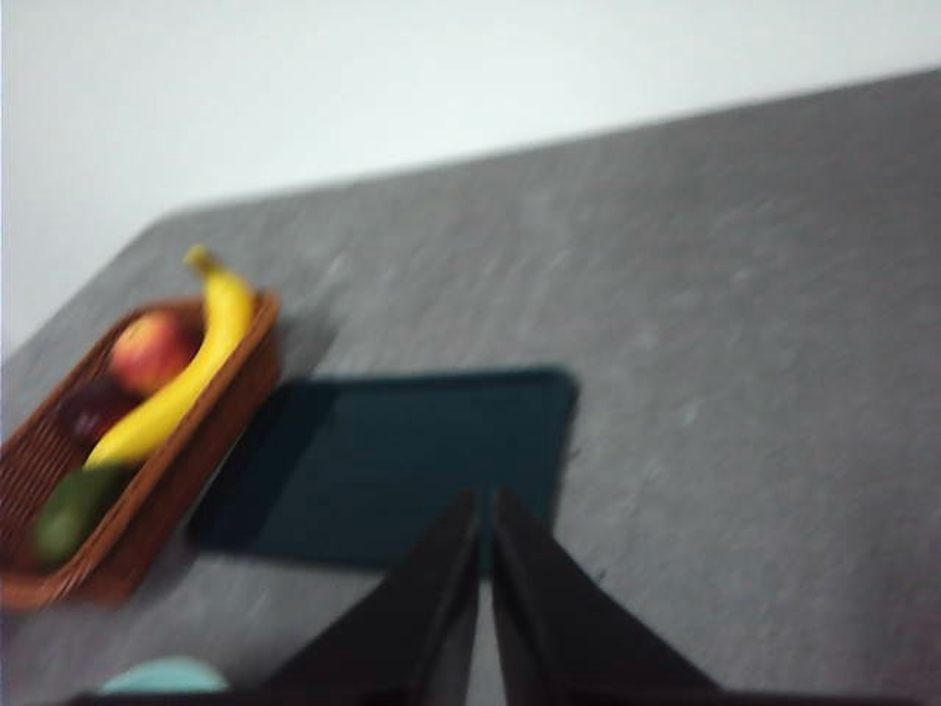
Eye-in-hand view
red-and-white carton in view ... no
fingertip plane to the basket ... 27.2 cm
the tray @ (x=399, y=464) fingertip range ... 34.1 cm
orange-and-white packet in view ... no
